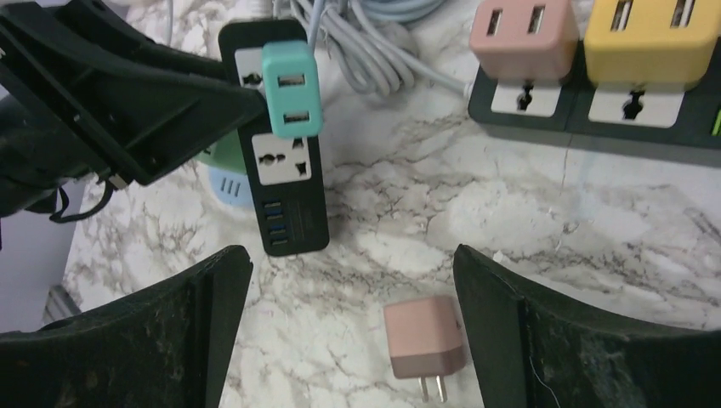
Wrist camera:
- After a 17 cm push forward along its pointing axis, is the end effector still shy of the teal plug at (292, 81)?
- No.
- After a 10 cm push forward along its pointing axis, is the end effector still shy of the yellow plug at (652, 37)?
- No.
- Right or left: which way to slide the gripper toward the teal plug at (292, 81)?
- In this image, the teal plug at (292, 81) sits on the gripper's left.
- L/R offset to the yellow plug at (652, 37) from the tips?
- The TCP must translate sideways to align with the yellow plug at (652, 37), by 11.0 cm right.
